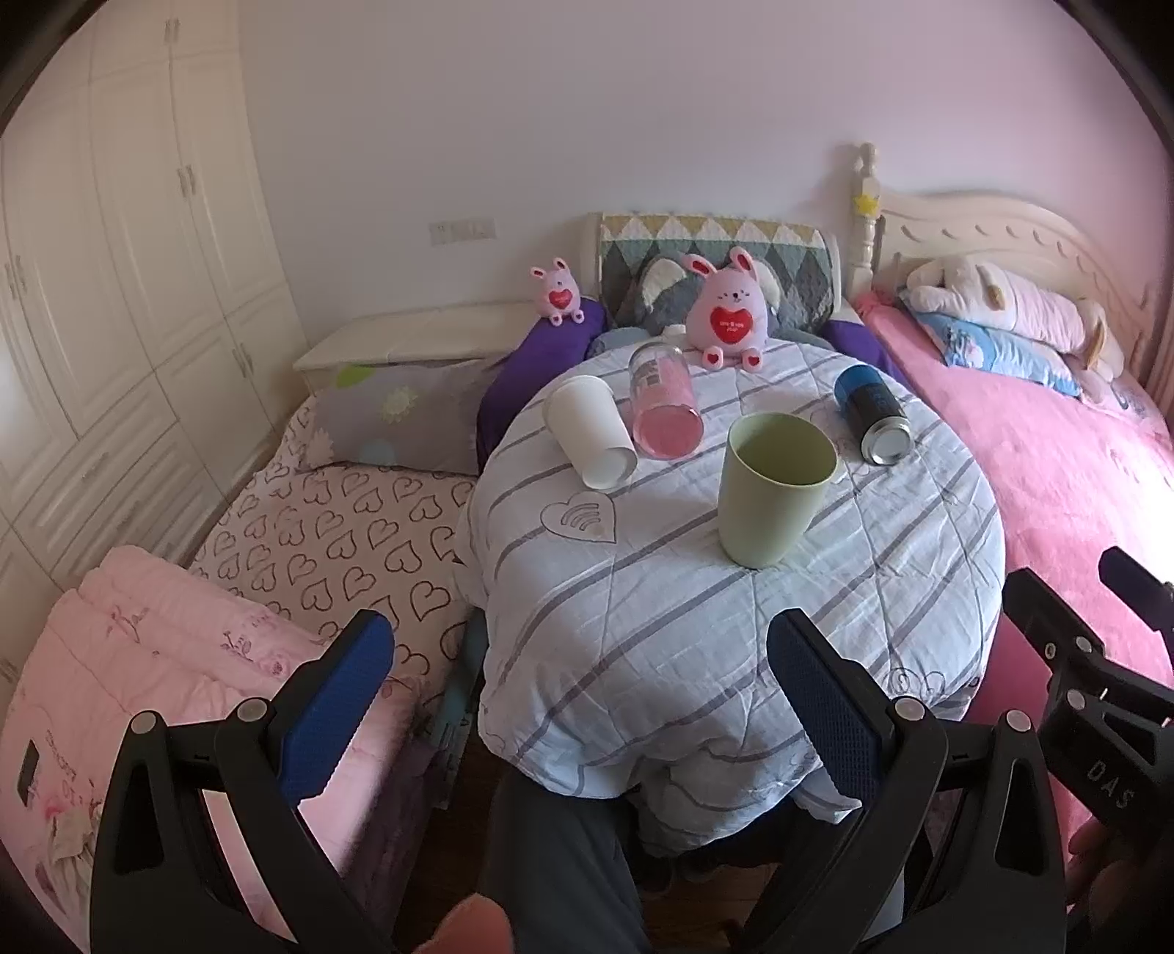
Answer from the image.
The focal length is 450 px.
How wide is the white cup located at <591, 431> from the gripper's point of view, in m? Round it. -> 0.06 meters
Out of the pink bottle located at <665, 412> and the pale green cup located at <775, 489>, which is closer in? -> The pale green cup
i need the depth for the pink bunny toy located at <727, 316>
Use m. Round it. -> 0.54 meters
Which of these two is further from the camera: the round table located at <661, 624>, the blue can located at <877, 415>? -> The blue can
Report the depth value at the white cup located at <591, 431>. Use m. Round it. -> 0.39 meters
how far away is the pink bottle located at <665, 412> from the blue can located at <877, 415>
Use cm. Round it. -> 22 centimeters
